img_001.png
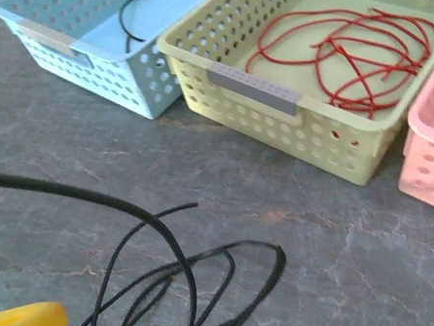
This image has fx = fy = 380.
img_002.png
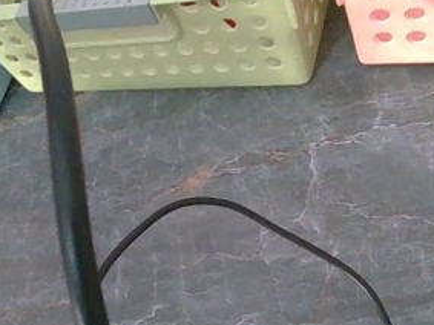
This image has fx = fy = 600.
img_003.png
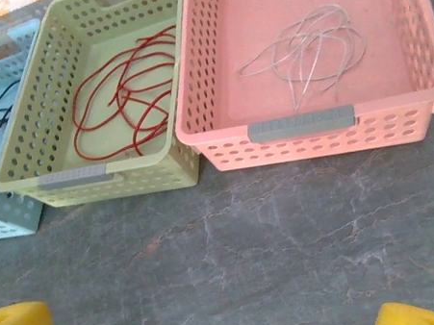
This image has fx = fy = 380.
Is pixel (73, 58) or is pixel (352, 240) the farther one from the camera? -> pixel (73, 58)
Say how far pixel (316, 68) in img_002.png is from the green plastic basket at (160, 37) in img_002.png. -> 8.7 cm
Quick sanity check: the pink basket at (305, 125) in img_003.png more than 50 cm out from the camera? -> nope
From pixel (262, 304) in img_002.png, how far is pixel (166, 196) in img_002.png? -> 8.4 cm
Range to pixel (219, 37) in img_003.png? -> 46.4 cm
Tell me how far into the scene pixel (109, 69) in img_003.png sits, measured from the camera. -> 53.3 cm
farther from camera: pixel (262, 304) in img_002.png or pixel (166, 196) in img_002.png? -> pixel (166, 196) in img_002.png
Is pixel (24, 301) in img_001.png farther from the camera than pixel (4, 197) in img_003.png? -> nope
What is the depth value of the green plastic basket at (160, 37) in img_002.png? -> 31.0 cm
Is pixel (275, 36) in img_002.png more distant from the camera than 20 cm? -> yep
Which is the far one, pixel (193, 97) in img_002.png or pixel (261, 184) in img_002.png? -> pixel (193, 97) in img_002.png
